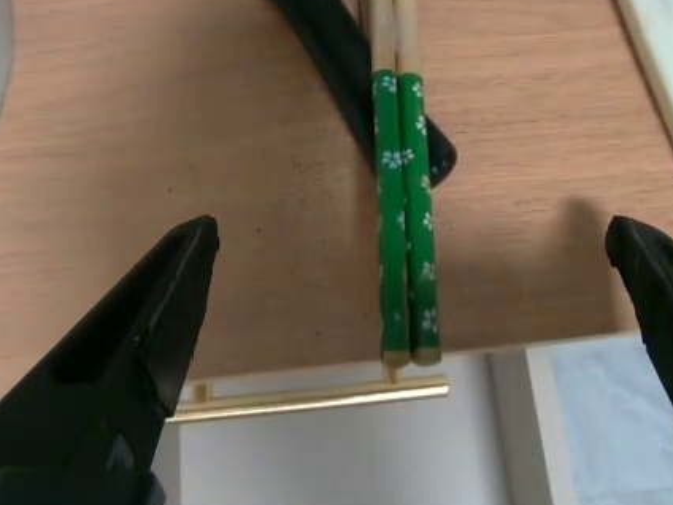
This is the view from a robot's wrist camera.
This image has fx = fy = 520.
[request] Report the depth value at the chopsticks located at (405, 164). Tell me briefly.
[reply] The range from the camera to the chopsticks located at (405, 164) is 130 millimeters.
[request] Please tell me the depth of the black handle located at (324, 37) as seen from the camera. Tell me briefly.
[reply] The black handle located at (324, 37) has a depth from the camera of 154 millimeters.
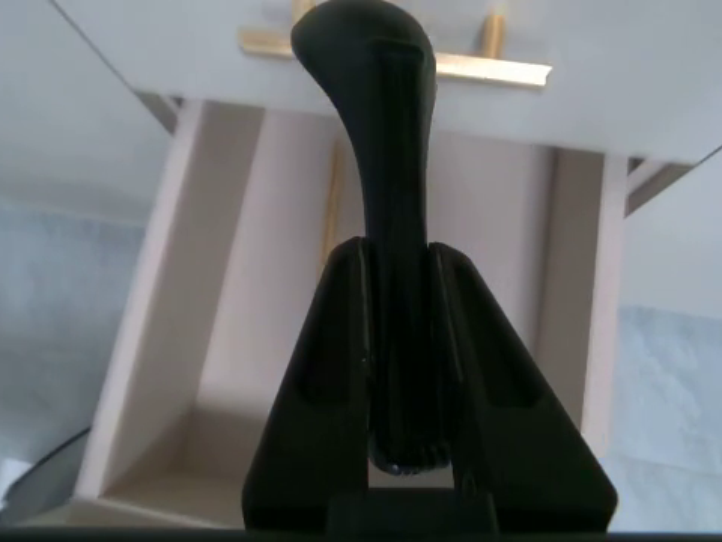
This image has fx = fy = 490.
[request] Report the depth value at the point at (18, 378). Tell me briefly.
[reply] The range from the camera to the point at (18, 378) is 887 millimeters.
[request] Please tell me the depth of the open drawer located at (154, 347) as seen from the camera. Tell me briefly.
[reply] The open drawer located at (154, 347) has a depth from the camera of 389 millimeters.
